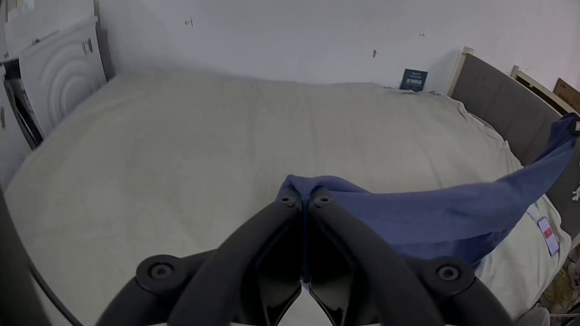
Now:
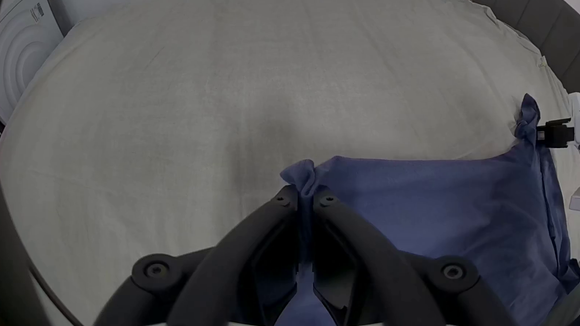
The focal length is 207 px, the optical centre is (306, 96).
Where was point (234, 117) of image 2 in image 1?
[263, 187]
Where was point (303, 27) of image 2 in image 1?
[307, 132]
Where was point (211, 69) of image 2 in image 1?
[248, 155]
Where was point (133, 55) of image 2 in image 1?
[189, 130]
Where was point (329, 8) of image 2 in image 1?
[326, 116]
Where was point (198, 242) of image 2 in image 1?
hidden
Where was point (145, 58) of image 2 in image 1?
[200, 136]
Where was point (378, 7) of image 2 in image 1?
[362, 115]
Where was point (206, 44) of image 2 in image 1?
[244, 136]
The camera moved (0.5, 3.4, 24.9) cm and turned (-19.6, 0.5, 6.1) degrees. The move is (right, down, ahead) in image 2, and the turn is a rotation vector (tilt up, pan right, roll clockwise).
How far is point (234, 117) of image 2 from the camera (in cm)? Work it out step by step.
In image 1: (263, 187)
Lens distortion: too large to triangulate
Depth ≈ 26.7 cm
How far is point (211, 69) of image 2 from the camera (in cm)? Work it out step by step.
In image 1: (248, 155)
Lens distortion: too large to triangulate
Depth ≈ 32.7 cm
